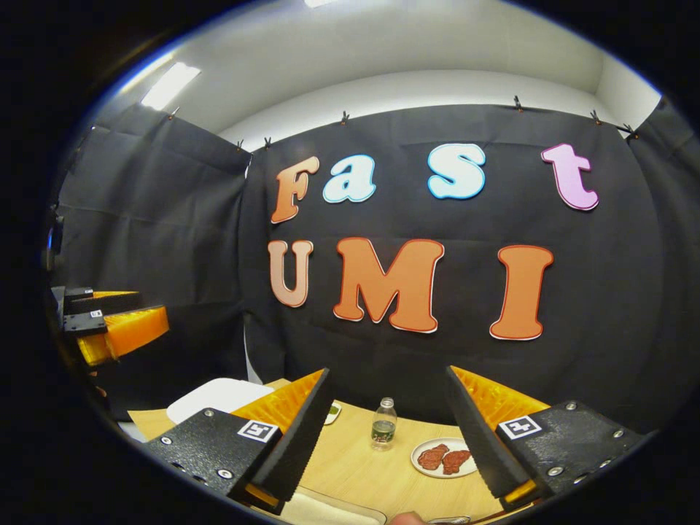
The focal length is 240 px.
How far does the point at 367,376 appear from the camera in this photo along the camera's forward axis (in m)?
0.700

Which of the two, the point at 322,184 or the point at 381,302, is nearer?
the point at 381,302

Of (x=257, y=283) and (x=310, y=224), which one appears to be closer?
(x=310, y=224)

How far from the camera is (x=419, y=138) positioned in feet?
2.294

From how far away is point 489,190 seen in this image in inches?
22.11

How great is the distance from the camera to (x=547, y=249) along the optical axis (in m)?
0.460

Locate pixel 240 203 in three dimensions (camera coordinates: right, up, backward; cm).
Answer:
(-61.2, 36.8, -116.3)

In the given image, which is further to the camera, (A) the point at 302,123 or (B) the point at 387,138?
(A) the point at 302,123

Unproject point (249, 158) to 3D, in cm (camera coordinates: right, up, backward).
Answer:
(-63.0, 69.7, -119.0)

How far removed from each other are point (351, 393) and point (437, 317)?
1.500 ft

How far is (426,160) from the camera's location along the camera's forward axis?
674 millimetres

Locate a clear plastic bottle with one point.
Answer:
(383,424)

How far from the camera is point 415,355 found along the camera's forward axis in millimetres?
622

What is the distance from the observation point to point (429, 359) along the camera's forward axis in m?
0.599

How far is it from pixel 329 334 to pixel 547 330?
70.1 centimetres

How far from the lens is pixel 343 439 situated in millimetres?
486

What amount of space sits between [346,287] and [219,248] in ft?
2.300

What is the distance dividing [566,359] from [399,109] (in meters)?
1.234
